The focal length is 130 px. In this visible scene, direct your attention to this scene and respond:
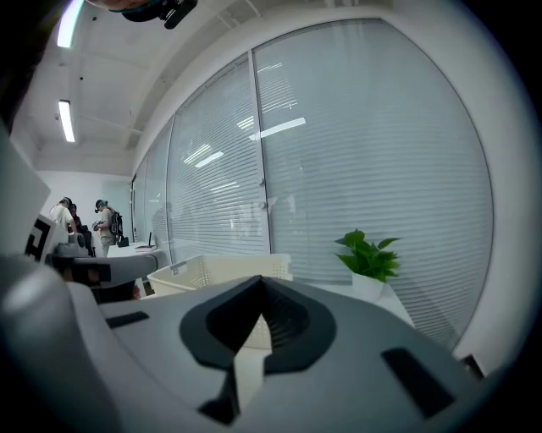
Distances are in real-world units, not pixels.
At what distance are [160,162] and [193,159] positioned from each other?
83.7cm

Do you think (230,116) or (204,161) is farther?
(204,161)

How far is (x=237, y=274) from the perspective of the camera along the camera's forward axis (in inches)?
17.28

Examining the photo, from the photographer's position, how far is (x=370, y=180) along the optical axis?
1.202 ft

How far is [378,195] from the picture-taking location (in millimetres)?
355

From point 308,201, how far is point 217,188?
0.511m

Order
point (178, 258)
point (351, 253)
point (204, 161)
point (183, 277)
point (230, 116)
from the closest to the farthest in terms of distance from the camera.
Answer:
point (183, 277) < point (351, 253) < point (230, 116) < point (204, 161) < point (178, 258)

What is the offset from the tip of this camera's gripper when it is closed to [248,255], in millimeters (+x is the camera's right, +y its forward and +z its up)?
(-58, 332, -90)

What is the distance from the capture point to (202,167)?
0.772 m

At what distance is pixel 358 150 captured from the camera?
1.238 ft

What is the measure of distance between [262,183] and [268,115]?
358 millimetres

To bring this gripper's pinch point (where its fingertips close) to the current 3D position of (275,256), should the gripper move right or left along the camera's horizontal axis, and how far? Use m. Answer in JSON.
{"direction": "right", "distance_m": 0.036}

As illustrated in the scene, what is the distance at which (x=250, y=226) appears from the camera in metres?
0.598

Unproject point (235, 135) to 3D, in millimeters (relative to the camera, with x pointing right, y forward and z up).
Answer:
(-178, 636, 447)

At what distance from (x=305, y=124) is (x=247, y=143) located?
0.292 metres

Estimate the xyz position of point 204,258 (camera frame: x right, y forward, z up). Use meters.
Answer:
(-0.247, 0.464, -0.170)

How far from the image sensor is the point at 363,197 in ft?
1.251

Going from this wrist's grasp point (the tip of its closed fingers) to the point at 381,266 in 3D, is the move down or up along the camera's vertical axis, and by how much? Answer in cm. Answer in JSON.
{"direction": "down", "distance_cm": 8.4}

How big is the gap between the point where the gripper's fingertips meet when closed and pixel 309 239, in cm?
41.0

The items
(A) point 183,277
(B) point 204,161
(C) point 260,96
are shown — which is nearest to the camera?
(A) point 183,277

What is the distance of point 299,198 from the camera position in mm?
491

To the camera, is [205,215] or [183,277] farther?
[205,215]

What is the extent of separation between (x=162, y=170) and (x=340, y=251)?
1735 mm

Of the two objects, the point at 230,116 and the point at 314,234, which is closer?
the point at 314,234

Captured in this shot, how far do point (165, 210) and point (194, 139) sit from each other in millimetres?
746

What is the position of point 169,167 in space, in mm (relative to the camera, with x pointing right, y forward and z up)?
(-970, 1054, 487)

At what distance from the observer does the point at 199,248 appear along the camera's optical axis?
809 mm
